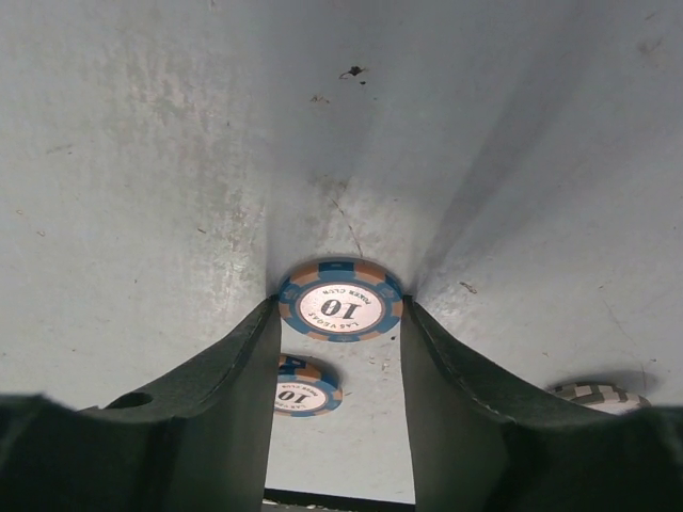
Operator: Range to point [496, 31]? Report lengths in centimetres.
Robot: 8.4 centimetres
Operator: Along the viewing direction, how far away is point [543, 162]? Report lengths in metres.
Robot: 0.105 metres
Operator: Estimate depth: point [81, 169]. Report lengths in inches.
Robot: 4.4 inches
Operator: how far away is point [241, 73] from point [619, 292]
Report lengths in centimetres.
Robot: 12.6 centimetres
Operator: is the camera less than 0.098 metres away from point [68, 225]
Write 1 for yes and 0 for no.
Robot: 0
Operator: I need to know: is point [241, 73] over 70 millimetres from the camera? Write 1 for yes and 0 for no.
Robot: 1
